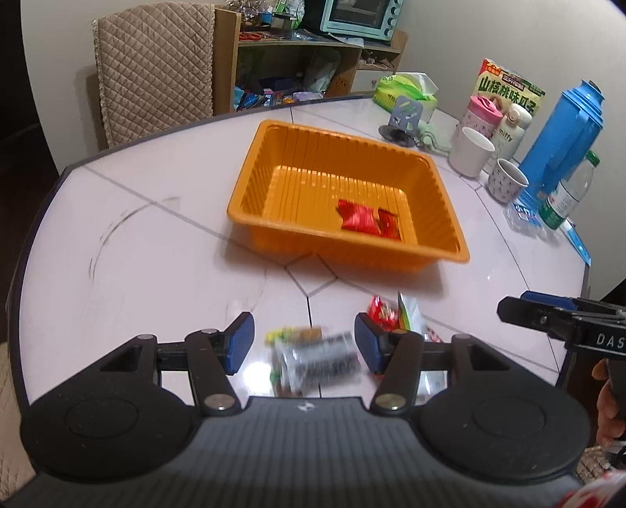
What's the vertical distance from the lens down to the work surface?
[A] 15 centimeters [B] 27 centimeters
B
